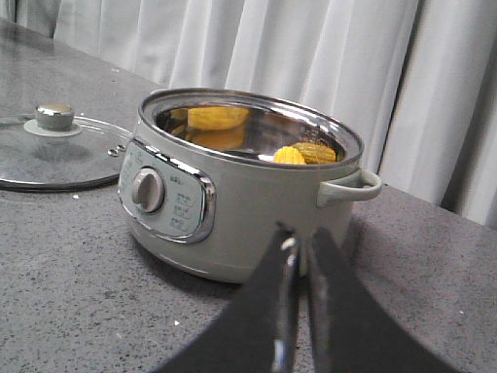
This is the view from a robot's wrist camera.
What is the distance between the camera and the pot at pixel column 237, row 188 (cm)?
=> Roughly 40.6 cm.
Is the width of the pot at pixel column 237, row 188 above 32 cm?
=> No.
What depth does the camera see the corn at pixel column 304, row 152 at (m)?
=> Roughly 0.581 m.
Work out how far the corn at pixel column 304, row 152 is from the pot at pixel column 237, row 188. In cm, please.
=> Roughly 18.5 cm.
